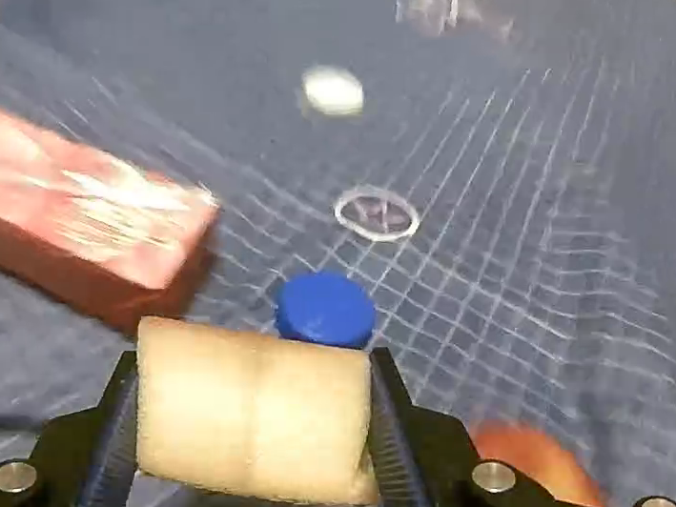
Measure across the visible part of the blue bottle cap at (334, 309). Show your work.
Actual size ≈ 4.2 cm
Opposite edges: (275, 301), (376, 315)
Apparent size = √((376 - 275)² + (315 - 301)²) = 102 px
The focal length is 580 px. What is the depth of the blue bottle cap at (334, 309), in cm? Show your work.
Depth = focal length · actual size / apparent size = 580 · 4.2 / 102 = 23.9 cm
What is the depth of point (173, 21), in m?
0.393
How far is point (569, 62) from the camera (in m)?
0.403
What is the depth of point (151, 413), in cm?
10.7
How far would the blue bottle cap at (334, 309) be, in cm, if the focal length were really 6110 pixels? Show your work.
Depth = focal length · actual size / apparent size = 6110 · 4.2 / 102 = 251.6 cm
